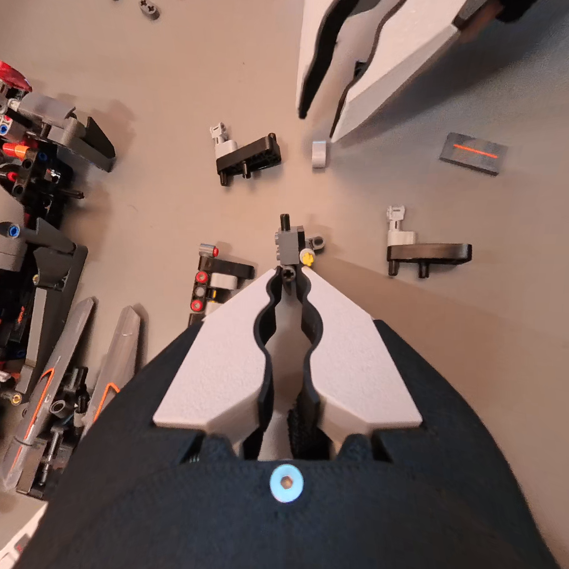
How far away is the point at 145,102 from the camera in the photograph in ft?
0.622

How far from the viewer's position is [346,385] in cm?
7.0

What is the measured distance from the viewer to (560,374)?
0.438 feet

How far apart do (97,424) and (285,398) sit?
0.105m

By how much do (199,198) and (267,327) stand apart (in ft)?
0.366

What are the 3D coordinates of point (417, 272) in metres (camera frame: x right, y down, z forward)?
(0.075, -0.006, 0.150)

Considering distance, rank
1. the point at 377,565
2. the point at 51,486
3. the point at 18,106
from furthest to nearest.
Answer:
the point at 18,106 > the point at 51,486 > the point at 377,565

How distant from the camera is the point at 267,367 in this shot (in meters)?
0.076

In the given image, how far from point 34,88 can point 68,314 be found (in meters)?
0.167

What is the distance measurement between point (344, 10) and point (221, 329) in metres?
0.145

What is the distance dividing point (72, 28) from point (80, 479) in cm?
29.3

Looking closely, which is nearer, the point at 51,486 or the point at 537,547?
the point at 537,547

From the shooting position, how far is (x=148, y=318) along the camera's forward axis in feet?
0.555

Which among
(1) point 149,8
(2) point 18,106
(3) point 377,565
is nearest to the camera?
(3) point 377,565

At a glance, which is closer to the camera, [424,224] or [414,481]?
[414,481]

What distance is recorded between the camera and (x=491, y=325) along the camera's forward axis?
0.142 m

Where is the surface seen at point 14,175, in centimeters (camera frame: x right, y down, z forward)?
(-16.2, -6.5, 16.8)

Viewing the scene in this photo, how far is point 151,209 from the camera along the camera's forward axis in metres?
0.179

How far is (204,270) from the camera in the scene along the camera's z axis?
0.502 ft

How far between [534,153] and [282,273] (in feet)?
0.508

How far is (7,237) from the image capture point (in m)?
0.140

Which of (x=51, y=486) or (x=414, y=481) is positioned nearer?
(x=414, y=481)

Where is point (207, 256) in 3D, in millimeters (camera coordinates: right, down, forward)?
(-44, -16, 155)
